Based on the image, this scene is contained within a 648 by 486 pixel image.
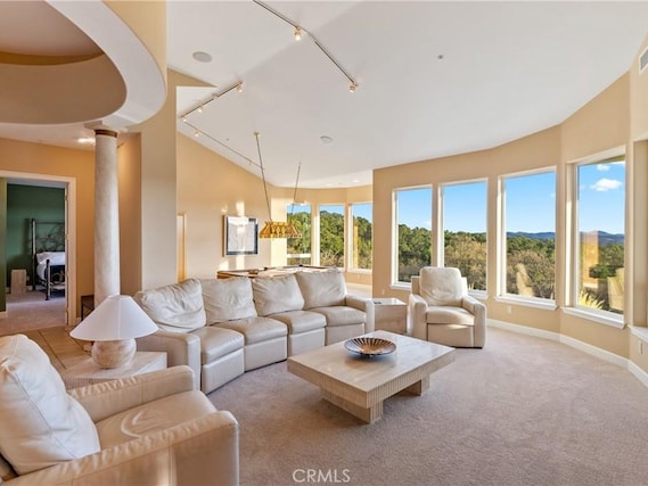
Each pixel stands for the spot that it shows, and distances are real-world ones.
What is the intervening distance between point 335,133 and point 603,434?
4.97 metres

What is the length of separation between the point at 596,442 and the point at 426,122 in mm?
4148

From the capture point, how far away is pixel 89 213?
5605mm

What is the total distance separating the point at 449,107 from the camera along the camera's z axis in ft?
15.4

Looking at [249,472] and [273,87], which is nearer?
[249,472]

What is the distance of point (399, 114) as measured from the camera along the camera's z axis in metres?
5.02

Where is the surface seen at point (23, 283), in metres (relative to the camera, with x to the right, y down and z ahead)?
(-7.48, 1.02, 8.67)

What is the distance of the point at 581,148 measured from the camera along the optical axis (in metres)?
4.50

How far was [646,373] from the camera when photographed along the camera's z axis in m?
3.44

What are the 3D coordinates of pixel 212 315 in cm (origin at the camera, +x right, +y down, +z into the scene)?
(-124, 80, 388)

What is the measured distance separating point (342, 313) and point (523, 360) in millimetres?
2162

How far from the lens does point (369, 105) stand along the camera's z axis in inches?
194

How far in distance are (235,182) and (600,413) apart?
7441 millimetres

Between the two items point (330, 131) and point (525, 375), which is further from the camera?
point (330, 131)

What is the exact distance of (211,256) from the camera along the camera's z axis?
7.85m

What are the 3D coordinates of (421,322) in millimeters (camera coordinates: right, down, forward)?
(1287, 1046, 4645)

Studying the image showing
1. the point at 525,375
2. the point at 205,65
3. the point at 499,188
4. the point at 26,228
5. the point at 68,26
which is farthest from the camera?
the point at 26,228

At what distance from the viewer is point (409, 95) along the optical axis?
14.9 feet

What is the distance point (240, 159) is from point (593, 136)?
6.33 m

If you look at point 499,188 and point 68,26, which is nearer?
point 68,26

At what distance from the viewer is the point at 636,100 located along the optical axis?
3628mm

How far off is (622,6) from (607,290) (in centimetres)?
309

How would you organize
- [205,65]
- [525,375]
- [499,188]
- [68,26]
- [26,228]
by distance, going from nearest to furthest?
[68,26] < [525,375] < [205,65] < [499,188] < [26,228]
